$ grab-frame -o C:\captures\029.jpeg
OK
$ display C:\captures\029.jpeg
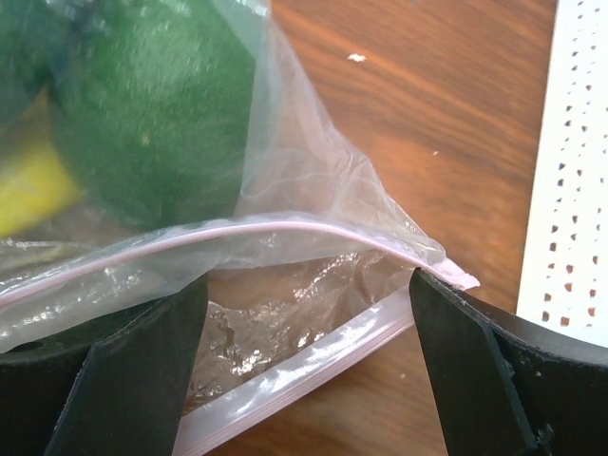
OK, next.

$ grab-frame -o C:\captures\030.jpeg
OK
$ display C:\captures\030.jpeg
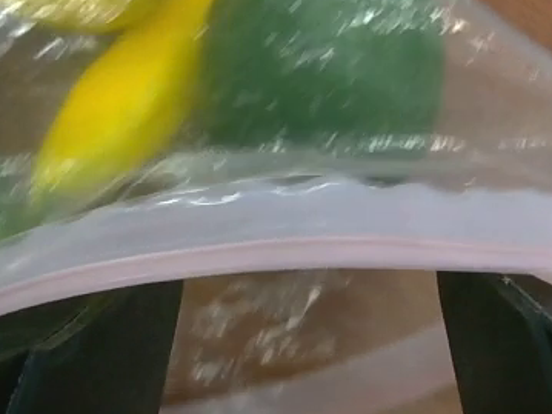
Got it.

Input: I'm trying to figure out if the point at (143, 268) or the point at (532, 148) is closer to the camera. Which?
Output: The point at (143, 268).
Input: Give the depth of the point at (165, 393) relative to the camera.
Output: 19.7 cm.
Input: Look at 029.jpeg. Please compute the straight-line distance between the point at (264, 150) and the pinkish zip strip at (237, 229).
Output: 3.8 cm.
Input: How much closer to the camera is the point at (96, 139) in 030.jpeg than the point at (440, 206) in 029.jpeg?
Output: 4.3 cm.
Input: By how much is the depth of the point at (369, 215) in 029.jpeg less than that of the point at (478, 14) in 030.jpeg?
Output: 3.5 cm.
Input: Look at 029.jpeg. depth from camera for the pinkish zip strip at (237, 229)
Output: 16.1 cm.
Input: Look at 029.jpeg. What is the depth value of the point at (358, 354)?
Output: 16.1 cm.
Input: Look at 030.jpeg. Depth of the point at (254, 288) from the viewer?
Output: 20.3 cm.
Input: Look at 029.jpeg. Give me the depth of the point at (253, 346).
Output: 16.5 cm.
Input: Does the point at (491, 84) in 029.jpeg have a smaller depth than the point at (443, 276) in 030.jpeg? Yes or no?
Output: No.
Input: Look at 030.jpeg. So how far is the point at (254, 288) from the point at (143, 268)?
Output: 8.8 cm.
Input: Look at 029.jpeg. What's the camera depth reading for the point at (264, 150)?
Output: 16.9 cm.
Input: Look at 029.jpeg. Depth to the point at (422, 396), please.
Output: 17.8 cm.
